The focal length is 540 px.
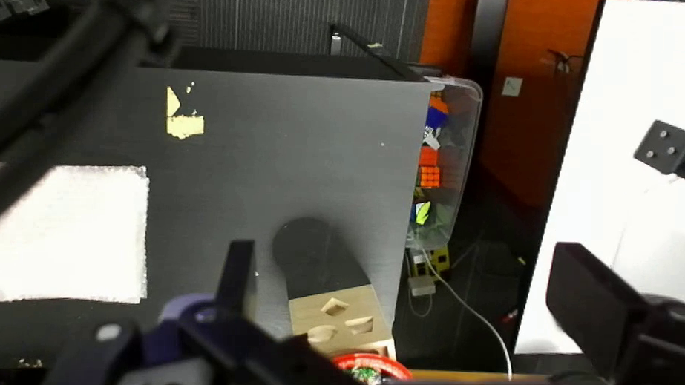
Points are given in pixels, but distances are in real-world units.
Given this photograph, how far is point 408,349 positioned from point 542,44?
117.0 cm

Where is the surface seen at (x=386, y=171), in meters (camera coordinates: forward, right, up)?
(0.839, 0.065, 0.031)

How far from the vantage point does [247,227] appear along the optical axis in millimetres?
825

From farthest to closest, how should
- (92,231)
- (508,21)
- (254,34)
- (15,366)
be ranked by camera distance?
(508,21) → (254,34) → (15,366) → (92,231)

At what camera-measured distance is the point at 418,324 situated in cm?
204.8

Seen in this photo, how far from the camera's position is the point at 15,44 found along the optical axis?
707mm

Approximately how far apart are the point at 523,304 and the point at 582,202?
254mm

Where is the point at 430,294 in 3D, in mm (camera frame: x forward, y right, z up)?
(1958, 307, -361)

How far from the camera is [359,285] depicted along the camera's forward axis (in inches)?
35.93

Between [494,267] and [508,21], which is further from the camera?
[494,267]

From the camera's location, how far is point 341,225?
33.87 inches

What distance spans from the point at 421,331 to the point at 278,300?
1.291m

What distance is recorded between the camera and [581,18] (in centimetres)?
176.0

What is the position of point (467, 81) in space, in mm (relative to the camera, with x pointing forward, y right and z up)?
(1444, 320, 286)

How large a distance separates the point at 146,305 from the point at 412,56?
115.8cm

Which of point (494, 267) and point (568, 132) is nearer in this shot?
point (568, 132)

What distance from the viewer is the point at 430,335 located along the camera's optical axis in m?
2.084

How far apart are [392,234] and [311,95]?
0.270 metres

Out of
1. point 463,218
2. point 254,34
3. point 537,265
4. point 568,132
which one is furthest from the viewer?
point 463,218

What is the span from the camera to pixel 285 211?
0.828 metres

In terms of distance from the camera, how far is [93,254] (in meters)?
0.779

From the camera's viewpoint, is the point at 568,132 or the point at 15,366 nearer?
the point at 15,366

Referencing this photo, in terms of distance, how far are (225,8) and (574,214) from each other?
103.9cm
